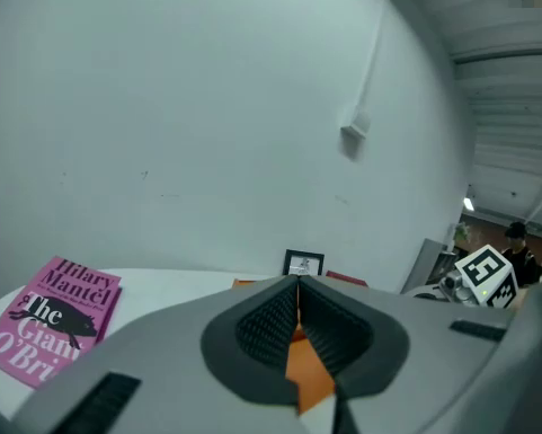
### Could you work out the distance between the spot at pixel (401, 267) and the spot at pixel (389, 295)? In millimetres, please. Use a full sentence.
The spot at pixel (401, 267) and the spot at pixel (389, 295) are 1173 mm apart.

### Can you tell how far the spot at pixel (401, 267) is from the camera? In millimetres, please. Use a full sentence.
The camera is separated from the spot at pixel (401, 267) by 902 mm.

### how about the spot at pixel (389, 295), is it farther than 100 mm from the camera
No

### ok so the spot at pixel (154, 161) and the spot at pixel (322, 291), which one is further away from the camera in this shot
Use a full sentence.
Comparing the spot at pixel (154, 161) with the spot at pixel (322, 291), the object at greater depth is the spot at pixel (154, 161).

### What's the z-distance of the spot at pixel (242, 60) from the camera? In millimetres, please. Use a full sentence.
The camera depth at the spot at pixel (242, 60) is 332 mm.

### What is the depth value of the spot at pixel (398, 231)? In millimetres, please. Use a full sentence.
The estimated depth of the spot at pixel (398, 231) from the camera is 761 mm.

